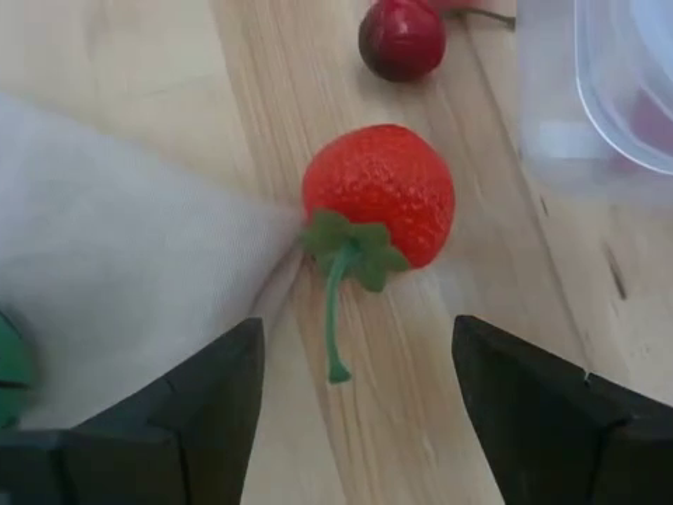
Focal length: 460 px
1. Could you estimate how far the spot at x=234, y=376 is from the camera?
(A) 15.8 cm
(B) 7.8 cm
B
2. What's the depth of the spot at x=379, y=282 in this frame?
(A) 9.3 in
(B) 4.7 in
B
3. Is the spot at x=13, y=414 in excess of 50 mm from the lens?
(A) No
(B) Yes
B
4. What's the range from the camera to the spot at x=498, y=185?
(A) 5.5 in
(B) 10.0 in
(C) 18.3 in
A
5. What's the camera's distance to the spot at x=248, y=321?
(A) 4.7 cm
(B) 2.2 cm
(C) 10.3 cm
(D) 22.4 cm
C
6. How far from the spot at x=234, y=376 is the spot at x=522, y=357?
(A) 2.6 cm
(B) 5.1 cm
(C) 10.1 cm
B
